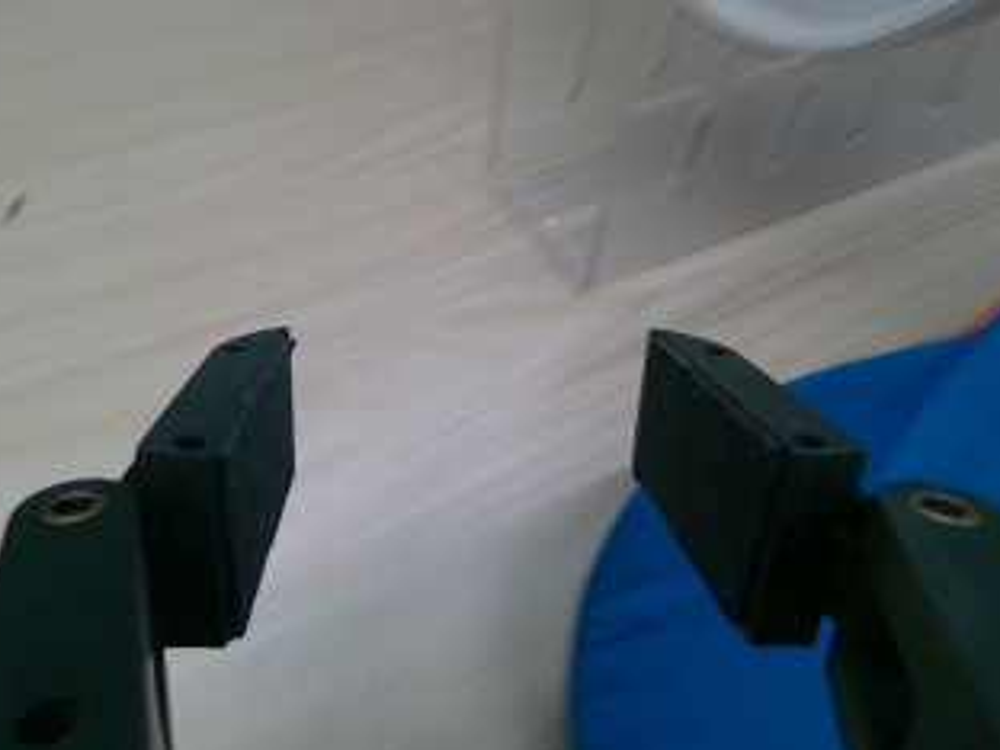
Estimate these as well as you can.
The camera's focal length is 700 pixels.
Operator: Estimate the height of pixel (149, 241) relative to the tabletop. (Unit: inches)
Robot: Its height is 0.0 inches.
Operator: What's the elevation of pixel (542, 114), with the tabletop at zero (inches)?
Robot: Its height is 1.0 inches.
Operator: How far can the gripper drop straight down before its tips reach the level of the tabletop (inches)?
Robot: The tips are 3.1 inches up.
